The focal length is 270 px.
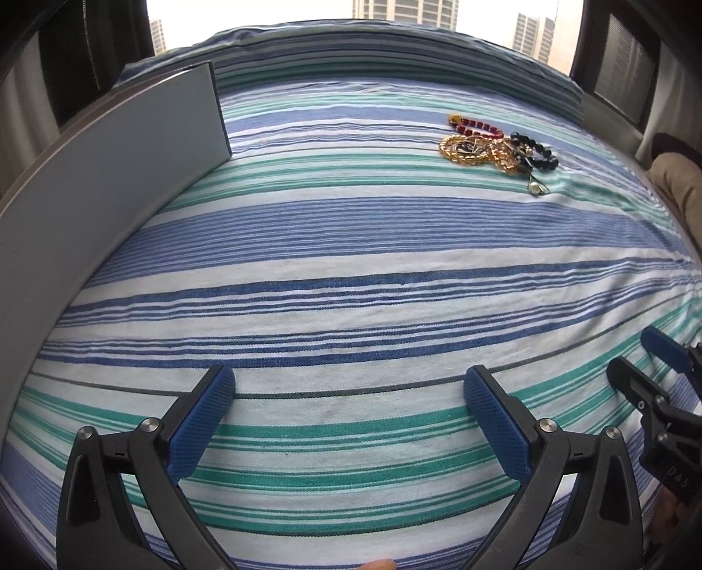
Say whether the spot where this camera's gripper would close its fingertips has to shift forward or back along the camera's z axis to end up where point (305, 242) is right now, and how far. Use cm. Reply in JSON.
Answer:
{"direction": "forward", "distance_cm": 1.9}

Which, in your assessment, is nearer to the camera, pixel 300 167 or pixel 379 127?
pixel 300 167

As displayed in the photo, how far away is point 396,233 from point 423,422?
4.05 inches

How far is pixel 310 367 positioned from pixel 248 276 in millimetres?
60

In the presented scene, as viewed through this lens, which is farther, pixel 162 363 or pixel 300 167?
pixel 300 167

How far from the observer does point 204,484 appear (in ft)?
0.256

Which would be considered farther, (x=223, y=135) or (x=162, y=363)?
(x=223, y=135)

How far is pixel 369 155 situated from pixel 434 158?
0.057 meters

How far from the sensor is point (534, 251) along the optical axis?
149 millimetres

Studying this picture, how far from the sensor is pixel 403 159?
0.666 ft

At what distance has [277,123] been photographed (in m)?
0.251

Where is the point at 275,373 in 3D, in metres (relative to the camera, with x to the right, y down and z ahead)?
(-0.031, 0.036, 0.108)

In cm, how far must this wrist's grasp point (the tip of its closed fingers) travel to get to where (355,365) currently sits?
2.0

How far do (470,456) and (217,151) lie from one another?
10.57 inches

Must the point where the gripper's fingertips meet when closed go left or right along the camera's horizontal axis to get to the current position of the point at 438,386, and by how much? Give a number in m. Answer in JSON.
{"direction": "right", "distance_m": 0.038}

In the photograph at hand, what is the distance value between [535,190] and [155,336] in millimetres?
299

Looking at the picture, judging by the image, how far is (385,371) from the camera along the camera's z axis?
0.359 feet

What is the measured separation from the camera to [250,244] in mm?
148

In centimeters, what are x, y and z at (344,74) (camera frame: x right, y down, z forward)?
(-0.8, -39.6, 38.3)

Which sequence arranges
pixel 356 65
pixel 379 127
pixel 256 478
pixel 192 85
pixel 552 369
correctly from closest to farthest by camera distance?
pixel 256 478
pixel 552 369
pixel 192 85
pixel 379 127
pixel 356 65

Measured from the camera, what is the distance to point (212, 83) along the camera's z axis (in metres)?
0.145

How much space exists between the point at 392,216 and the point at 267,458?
0.479 ft

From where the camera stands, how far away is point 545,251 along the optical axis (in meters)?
0.150

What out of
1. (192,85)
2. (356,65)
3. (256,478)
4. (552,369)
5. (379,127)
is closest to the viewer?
(256,478)

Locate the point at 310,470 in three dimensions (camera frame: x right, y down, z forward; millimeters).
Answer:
(-15, 69, 86)

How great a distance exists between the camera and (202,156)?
18.1 centimetres

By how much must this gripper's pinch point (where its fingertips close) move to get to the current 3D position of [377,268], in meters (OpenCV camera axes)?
(0.015, -0.045, 0.009)
